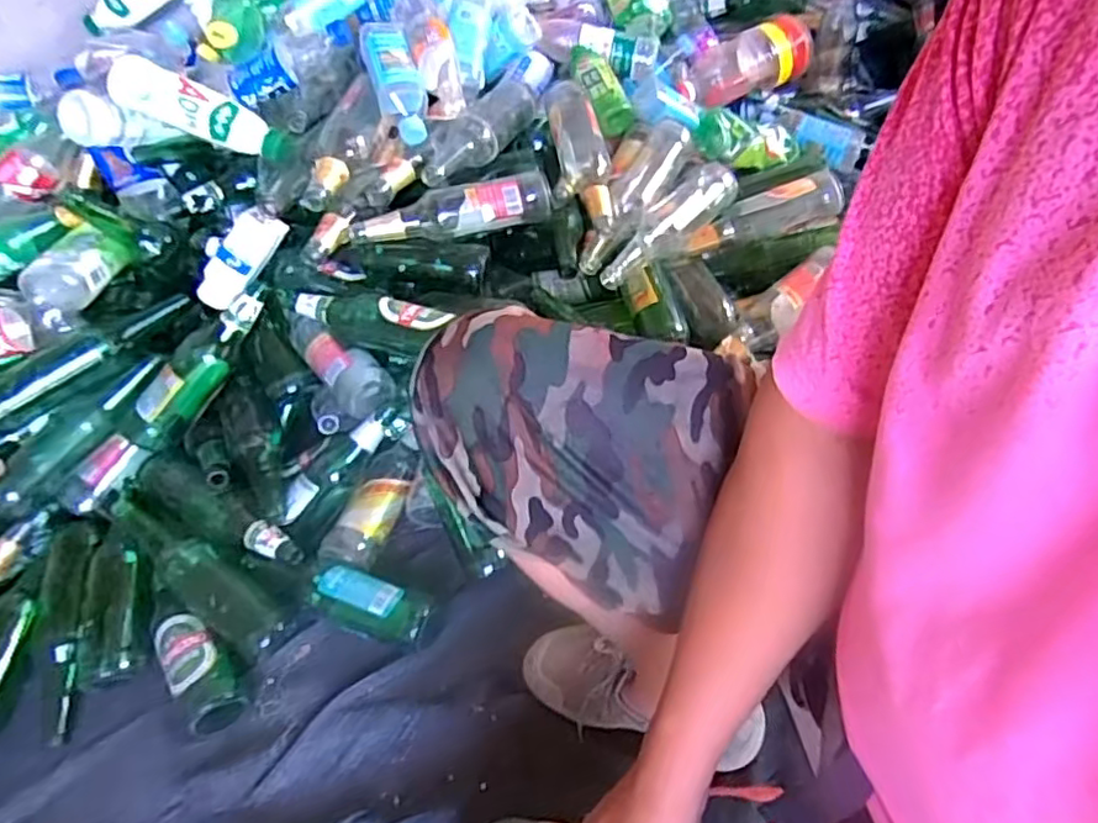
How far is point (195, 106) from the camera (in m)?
0.848
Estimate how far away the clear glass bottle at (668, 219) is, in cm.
97.9
